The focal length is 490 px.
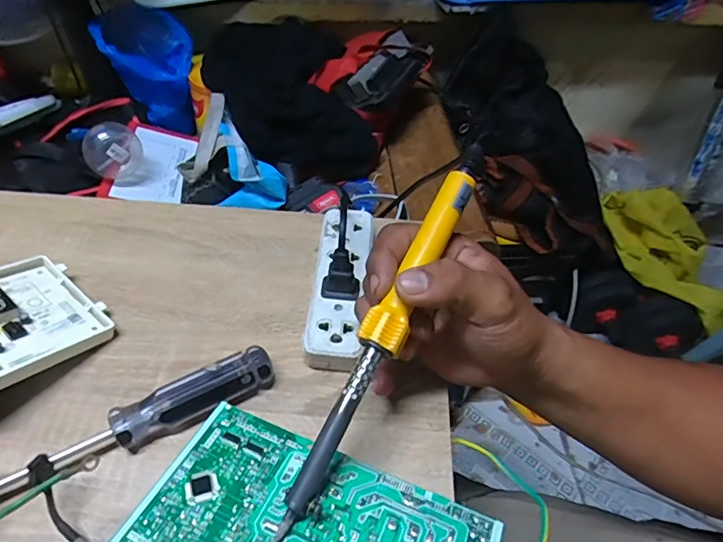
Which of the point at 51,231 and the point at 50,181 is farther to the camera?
the point at 50,181

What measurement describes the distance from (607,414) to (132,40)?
104.7cm

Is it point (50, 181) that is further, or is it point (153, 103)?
point (153, 103)

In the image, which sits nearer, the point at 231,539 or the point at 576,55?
the point at 231,539

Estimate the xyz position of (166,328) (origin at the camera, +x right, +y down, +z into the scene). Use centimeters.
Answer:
(-14.6, 4.3, 36.0)

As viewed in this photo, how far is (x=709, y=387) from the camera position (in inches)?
13.80

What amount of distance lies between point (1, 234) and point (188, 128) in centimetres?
64.8

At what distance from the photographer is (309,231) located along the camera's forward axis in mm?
433

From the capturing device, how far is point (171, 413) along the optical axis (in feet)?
0.982

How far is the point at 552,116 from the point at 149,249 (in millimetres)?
941

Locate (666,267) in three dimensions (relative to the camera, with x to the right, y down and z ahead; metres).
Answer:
(0.722, -0.008, 1.199)

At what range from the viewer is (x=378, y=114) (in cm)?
89.5

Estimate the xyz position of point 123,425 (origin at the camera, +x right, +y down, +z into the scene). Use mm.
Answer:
(-144, 93, 289)

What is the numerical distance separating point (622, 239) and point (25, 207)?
48.69 inches

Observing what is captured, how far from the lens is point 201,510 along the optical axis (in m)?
0.250

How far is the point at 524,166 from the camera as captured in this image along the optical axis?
1.009 meters

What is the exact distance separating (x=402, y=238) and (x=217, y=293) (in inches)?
6.68

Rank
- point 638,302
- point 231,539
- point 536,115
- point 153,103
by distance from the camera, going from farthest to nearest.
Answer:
point 638,302 > point 536,115 > point 153,103 > point 231,539

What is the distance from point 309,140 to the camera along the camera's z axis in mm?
859

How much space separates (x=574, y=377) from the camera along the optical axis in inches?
12.85

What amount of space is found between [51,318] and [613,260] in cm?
115.7

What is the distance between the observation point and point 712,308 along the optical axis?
3.680 feet

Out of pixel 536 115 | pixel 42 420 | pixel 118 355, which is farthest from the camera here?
pixel 536 115
